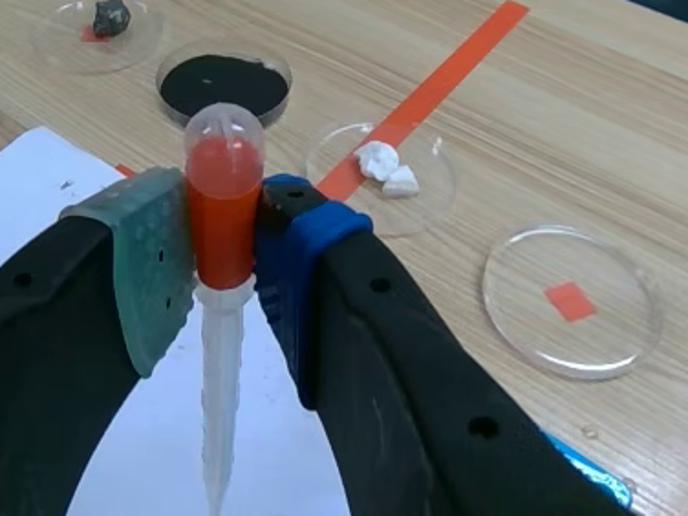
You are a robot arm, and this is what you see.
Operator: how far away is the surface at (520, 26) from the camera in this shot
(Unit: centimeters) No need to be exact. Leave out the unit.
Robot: 53
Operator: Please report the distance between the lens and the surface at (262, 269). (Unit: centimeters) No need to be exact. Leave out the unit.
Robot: 12
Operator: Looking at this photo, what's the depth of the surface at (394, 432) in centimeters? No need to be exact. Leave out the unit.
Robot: 7
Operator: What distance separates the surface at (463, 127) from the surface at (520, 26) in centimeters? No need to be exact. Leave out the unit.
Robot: 13
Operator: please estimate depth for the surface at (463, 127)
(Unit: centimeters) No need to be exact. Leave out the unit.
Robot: 46
